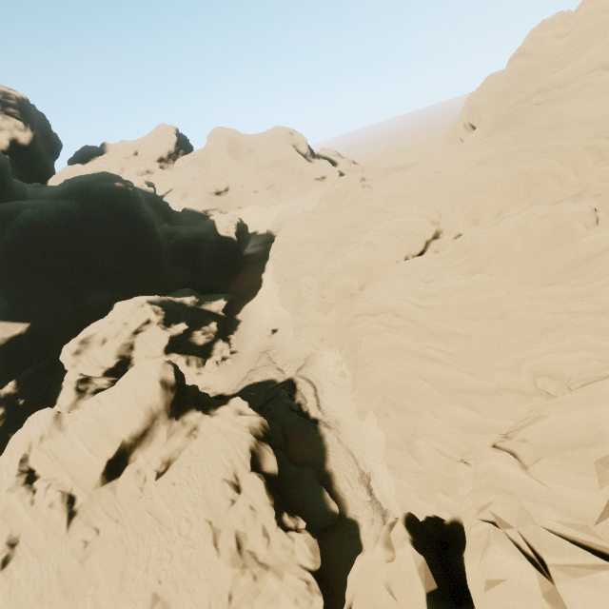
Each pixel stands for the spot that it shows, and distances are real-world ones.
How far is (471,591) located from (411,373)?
17426 millimetres

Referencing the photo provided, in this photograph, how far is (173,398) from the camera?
24.0 m

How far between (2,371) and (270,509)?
3745cm

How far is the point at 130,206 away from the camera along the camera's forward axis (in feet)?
169

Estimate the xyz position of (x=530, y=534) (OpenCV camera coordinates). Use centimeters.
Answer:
(338, 343, 455)

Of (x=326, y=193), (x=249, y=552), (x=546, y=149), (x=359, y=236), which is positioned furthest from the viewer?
(x=326, y=193)

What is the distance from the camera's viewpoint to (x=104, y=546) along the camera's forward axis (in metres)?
17.3

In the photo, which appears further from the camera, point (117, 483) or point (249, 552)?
point (117, 483)

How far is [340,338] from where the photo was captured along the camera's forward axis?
1403 inches

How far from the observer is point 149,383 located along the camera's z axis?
2338 centimetres

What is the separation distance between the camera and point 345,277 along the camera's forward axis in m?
31.2

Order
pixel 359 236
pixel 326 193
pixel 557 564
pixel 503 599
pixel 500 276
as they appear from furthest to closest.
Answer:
1. pixel 326 193
2. pixel 359 236
3. pixel 500 276
4. pixel 557 564
5. pixel 503 599

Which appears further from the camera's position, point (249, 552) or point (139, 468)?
point (139, 468)

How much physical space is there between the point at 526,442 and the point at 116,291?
5340cm

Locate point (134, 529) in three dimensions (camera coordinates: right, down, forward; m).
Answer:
(-10.07, 13.34, 18.05)

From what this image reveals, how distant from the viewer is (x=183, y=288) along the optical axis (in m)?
56.8

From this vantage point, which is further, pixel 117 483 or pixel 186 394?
pixel 186 394

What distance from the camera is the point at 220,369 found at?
130 ft

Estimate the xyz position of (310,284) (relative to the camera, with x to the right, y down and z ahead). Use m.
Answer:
(0.83, -2.73, 40.69)

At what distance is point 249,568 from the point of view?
15.9 meters

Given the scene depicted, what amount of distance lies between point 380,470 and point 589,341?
15831 millimetres

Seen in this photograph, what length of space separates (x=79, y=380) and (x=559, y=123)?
173 ft

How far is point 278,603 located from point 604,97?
37.7m
